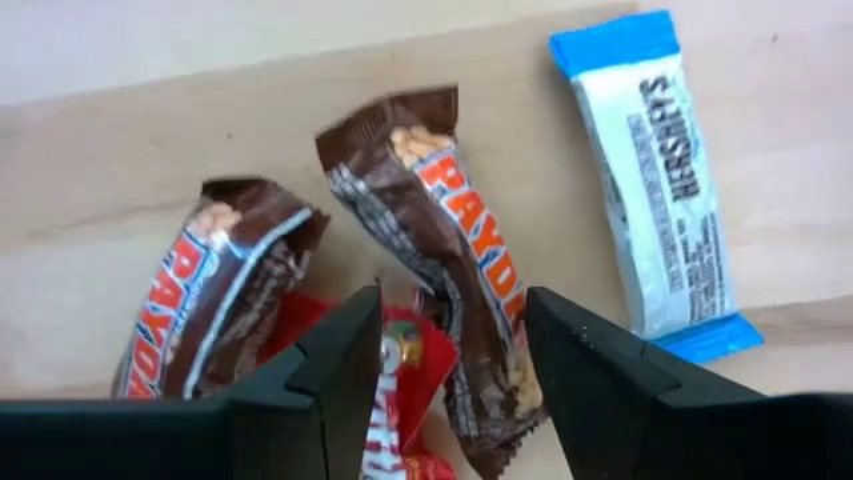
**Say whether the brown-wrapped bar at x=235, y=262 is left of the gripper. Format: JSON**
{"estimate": true}

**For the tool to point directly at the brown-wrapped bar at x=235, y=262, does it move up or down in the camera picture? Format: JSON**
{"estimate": "up"}

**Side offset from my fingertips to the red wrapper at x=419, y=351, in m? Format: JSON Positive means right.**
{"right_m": -0.01}

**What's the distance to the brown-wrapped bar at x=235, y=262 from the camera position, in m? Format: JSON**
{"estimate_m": 0.10}

